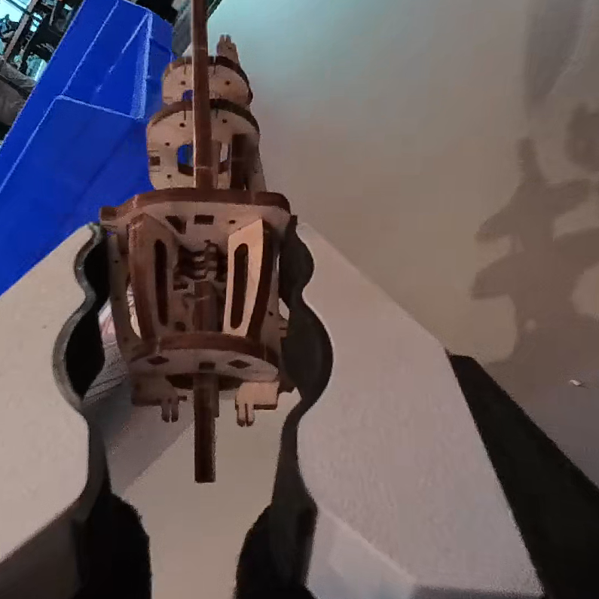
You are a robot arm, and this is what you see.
Q: If I'm looking through this camera, how far away is the thin dark wooden strip located at column 203, row 90 in centimetres? Number only.
A: 13.8
Q: What is the distance between the camera and the blue bin located at column 74, row 148 in centimetres? Number only.
A: 38.6
Q: If you stretched a string from the wooden model assembly located at column 199, row 289 straight to the thin dark wooden strip located at column 203, row 90, how long would it be in centimetres? Number only.
A: 4.8
Q: Depth of the wooden model assembly located at column 199, row 289 from the viewer in centimetres? Number only.
A: 12.7
Q: From the camera's point of view, is pixel column 151, row 340 more than 20 cm away? True or false?
A: False.
Q: Is pixel column 303, row 163 located more distant from the camera compared to pixel column 380, row 155? True or false?
A: True.
